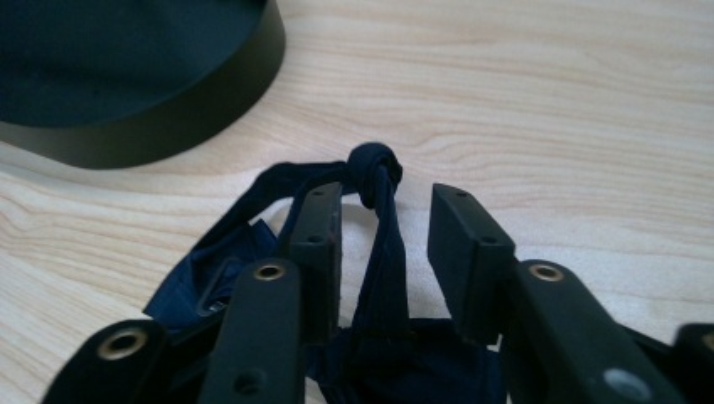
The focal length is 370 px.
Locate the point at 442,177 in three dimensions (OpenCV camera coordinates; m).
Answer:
(0.036, -0.010, 0.152)

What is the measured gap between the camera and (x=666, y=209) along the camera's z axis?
138mm

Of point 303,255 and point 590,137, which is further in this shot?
point 590,137

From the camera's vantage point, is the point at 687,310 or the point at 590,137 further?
the point at 590,137

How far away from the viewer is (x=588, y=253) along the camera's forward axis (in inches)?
5.19

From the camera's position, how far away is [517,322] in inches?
2.61

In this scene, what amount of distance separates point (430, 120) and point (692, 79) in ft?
0.399

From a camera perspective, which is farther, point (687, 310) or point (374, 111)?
point (374, 111)

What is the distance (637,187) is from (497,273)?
0.354ft

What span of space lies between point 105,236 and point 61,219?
0.026m

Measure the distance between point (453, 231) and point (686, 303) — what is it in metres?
0.097

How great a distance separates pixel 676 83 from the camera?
6.58 inches

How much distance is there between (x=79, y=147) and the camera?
156 millimetres

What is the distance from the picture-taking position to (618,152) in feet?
0.497

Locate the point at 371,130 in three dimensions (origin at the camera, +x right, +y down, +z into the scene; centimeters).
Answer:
(0.7, -3.3, 16.8)

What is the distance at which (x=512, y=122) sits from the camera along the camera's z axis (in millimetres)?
164

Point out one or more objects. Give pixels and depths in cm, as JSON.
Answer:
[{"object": "dark knotted strap", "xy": [376, 172], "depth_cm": 10.3}]

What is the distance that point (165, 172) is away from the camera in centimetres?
16.7
